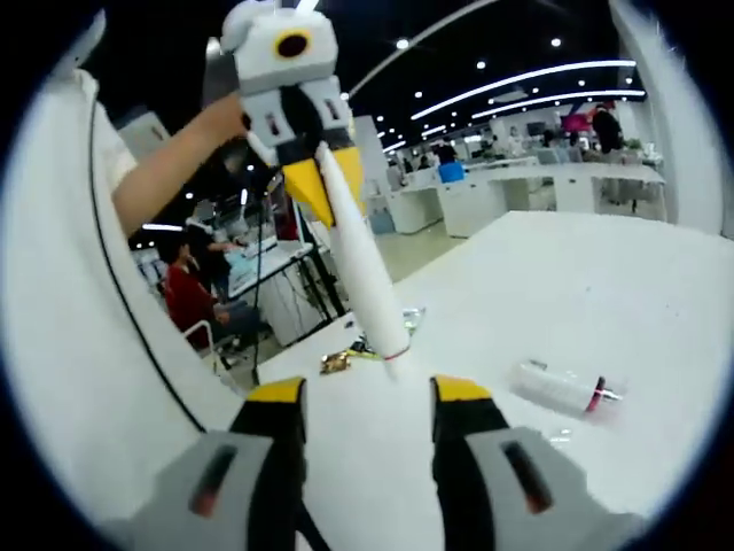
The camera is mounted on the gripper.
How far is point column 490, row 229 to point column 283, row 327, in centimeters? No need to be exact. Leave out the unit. 174
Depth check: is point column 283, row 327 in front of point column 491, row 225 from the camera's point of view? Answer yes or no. No.
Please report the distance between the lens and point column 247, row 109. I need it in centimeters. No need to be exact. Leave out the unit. 13
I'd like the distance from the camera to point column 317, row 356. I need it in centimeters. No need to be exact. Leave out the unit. 48
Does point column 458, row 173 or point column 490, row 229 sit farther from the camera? point column 458, row 173
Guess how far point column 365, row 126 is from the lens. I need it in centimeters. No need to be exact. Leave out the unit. 426
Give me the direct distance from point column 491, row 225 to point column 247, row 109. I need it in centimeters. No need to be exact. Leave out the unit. 94
